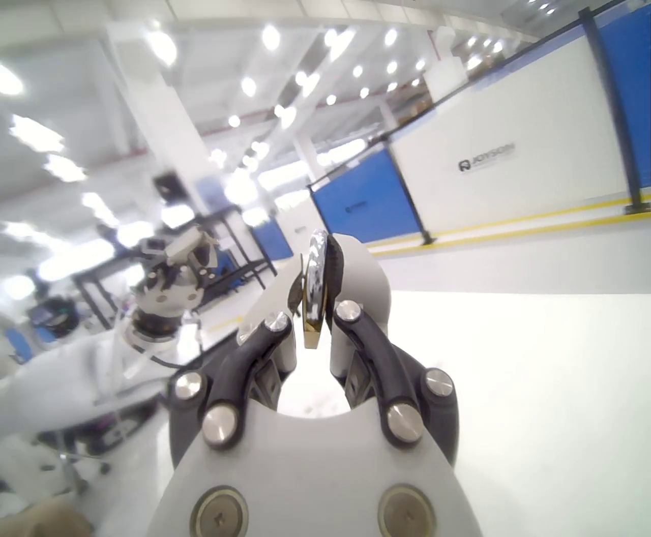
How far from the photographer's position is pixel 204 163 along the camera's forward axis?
98.53 inches

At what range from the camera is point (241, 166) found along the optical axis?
179.35 inches

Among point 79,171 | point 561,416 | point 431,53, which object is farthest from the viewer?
point 431,53

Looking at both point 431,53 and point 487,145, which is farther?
point 431,53

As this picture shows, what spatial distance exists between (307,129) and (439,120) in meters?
3.581

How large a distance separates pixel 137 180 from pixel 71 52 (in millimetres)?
1978

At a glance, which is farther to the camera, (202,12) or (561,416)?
(202,12)

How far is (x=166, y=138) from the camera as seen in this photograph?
7.420 feet

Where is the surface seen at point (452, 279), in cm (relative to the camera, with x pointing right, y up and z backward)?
(94.3, -14.5, -167.1)

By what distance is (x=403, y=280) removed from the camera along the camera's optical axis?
2048mm

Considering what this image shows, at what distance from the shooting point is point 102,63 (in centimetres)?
220.6

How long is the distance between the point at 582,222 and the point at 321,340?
188.8 centimetres

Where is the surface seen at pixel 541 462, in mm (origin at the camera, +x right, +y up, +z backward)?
(196, -177, -189)

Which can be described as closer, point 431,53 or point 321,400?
point 321,400

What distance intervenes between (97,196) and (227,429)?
4.895 metres

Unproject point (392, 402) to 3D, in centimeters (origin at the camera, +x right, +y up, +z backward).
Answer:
(2.0, -3.8, -6.4)

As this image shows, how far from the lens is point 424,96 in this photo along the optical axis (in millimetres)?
4993

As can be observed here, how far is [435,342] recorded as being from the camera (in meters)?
0.387

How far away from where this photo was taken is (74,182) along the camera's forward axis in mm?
3345

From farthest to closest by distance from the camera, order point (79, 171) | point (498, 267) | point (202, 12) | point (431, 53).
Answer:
point (431, 53) → point (79, 171) → point (202, 12) → point (498, 267)

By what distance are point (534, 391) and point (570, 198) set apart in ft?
6.602

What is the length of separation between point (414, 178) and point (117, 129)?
3743mm

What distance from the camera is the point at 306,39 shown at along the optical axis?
313.6 cm
